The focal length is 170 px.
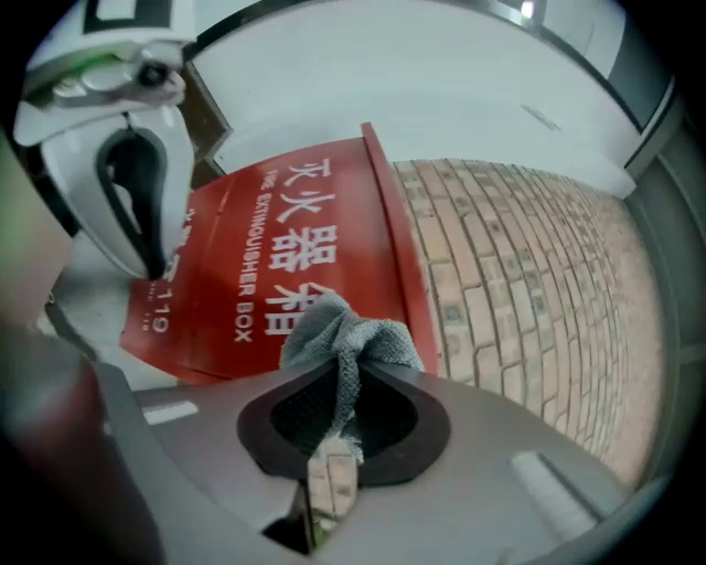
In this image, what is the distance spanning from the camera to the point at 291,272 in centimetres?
15.0

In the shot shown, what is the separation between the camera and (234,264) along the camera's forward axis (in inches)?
6.51

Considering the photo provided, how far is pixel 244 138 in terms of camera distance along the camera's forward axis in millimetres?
353

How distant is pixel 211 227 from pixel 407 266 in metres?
0.266

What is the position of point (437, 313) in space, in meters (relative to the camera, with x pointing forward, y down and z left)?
(0.301, 0.071, -0.170)

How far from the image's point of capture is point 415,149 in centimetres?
42.5

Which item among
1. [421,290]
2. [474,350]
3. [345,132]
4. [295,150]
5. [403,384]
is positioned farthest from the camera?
[345,132]

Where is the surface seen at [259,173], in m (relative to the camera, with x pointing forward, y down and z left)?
(0.218, -0.163, 0.142)

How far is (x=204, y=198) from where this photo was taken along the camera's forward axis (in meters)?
0.234

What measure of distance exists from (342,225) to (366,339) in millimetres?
106

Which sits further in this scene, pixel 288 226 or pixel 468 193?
pixel 468 193

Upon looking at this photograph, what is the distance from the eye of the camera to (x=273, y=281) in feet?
0.490

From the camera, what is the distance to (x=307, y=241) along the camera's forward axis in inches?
6.21

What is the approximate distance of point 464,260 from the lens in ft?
1.065

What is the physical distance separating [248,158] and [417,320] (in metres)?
0.608

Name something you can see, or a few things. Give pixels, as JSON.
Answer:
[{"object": "brick wall", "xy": [519, 264]}, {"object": "grey cloth", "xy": [342, 331]}]

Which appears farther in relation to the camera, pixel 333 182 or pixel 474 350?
pixel 474 350

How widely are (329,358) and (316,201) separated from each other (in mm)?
157
